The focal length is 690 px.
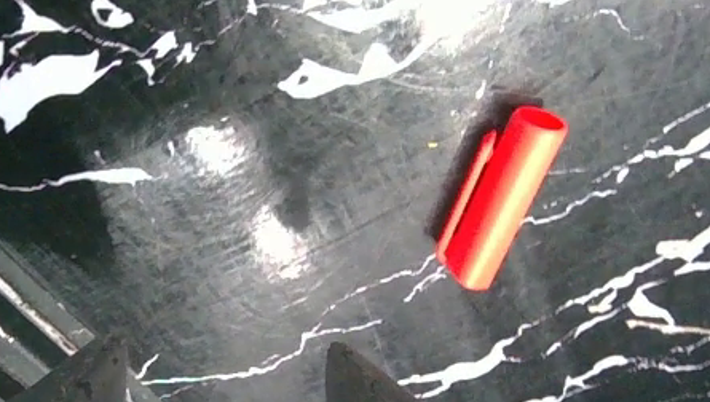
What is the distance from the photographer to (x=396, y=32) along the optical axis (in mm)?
134

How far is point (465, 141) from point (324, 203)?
3.2cm

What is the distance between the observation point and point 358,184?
0.15 m

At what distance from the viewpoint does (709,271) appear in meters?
0.20

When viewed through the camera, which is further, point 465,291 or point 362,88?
point 465,291

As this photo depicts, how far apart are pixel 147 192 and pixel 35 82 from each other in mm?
32

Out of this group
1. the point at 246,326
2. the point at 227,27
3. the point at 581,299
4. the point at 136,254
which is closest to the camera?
the point at 227,27

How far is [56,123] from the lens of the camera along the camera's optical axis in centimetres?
12.6

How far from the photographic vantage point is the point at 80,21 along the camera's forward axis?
117 mm

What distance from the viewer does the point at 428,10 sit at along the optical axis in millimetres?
134

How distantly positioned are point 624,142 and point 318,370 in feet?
0.30

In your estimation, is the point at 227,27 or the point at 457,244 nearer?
the point at 227,27

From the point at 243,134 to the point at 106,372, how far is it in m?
0.05

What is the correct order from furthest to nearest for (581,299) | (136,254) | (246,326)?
(581,299) > (246,326) > (136,254)

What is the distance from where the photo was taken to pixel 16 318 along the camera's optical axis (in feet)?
0.51

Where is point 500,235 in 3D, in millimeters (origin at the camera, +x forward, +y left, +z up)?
(158, -31, -8)

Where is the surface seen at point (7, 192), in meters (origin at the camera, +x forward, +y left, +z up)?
(0.132, 0.071, 0.002)

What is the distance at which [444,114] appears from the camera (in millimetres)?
148

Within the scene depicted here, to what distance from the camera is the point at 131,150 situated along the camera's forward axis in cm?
13.4

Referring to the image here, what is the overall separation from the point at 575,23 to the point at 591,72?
0.041 ft

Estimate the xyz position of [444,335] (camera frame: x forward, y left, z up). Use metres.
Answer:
(0.190, -0.023, -0.037)

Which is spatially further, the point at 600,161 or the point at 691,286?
the point at 691,286

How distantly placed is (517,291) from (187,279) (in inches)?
3.36
